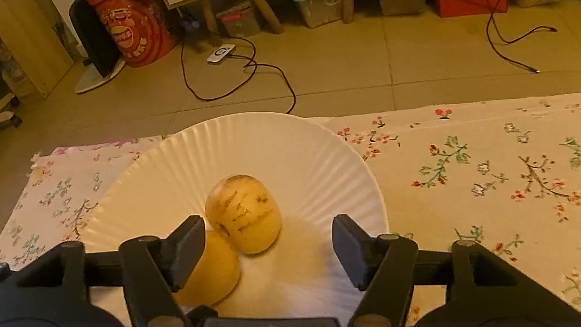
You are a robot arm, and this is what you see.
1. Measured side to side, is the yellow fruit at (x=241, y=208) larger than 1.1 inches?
yes
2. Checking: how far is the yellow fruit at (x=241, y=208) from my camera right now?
7.8 inches
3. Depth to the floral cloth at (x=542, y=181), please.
7.2 inches
